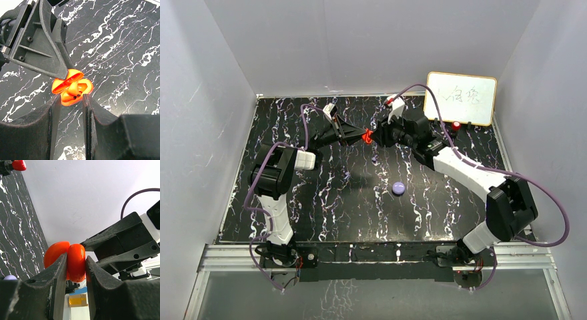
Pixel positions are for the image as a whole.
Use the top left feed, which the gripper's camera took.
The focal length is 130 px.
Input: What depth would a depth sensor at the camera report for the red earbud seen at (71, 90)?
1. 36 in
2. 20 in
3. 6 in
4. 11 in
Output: 3.
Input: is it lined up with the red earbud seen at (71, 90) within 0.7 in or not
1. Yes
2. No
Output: 1.
